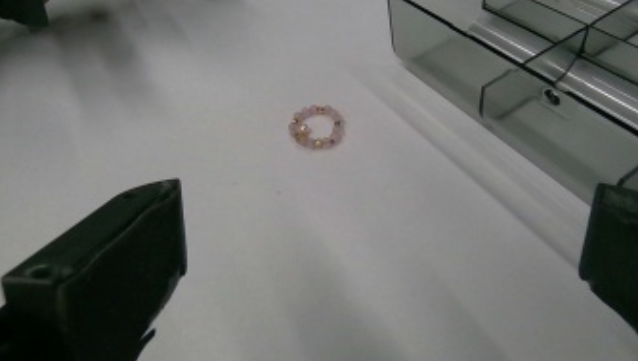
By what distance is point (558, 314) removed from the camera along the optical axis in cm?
12.9

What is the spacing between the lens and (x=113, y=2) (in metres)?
0.339

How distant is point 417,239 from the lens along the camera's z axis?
155mm

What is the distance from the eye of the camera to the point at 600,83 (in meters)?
0.175

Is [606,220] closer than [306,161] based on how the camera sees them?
Yes

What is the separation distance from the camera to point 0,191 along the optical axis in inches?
8.76

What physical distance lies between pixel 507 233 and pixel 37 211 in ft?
0.700

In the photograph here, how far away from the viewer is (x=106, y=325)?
0.064 meters

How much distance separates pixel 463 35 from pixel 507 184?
60mm

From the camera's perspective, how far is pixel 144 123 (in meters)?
0.233

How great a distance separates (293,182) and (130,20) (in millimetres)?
220

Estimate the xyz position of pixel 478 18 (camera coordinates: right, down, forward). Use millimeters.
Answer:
(87, -89, 218)

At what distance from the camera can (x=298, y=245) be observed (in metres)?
0.165

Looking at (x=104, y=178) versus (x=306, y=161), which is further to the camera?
(x=104, y=178)

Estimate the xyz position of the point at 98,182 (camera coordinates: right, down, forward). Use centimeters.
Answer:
(-10.9, 0.1, 21.2)

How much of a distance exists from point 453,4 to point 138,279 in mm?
198
